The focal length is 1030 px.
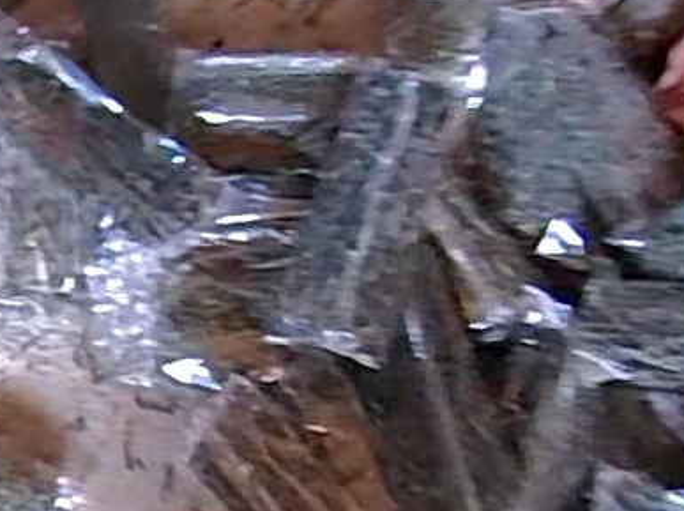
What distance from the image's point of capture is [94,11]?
0.93 m

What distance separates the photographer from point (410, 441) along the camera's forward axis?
28.83 inches

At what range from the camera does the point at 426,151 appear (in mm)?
779

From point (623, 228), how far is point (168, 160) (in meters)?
0.36

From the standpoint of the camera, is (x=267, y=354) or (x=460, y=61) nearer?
(x=267, y=354)

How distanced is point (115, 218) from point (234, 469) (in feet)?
0.70

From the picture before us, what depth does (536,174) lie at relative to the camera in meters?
0.82

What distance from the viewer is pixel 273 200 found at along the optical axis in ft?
2.74

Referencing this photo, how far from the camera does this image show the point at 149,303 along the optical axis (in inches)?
31.29

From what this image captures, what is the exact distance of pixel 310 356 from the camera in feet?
2.57

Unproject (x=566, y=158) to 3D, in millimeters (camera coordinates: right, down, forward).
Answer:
(180, -78, 815)

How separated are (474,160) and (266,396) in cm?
29.1

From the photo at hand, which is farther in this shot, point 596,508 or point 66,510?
point 66,510

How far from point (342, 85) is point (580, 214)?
22.2 cm

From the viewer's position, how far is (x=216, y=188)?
81.8cm

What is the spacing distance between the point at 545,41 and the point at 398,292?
244 millimetres

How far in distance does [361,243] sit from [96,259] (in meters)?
0.23

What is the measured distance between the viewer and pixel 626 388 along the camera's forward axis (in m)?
0.76

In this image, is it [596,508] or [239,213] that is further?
[239,213]

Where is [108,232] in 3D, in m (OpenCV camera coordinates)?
(-0.181, -0.018, 0.799)

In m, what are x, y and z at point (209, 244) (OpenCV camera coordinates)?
(-0.106, -0.009, 0.824)
